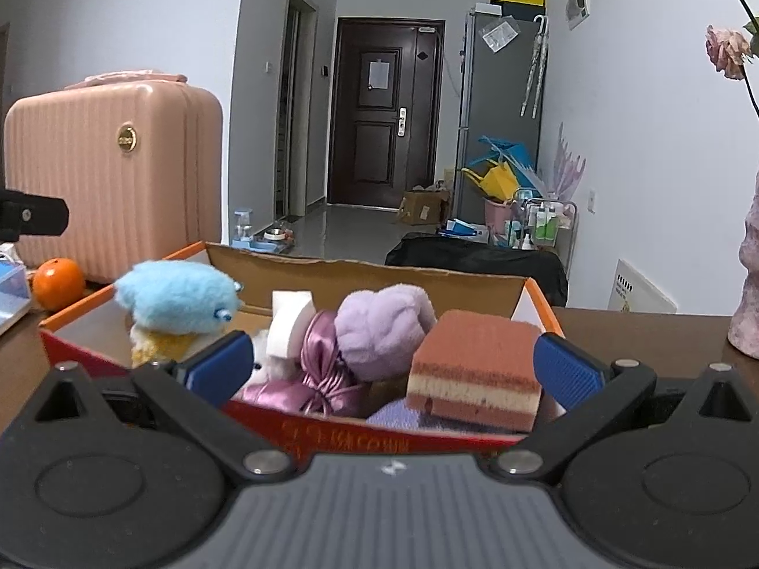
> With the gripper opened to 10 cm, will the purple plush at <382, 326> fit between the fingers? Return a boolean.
true
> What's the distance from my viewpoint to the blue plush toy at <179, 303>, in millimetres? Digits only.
240
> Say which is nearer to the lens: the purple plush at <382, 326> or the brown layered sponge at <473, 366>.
brown layered sponge
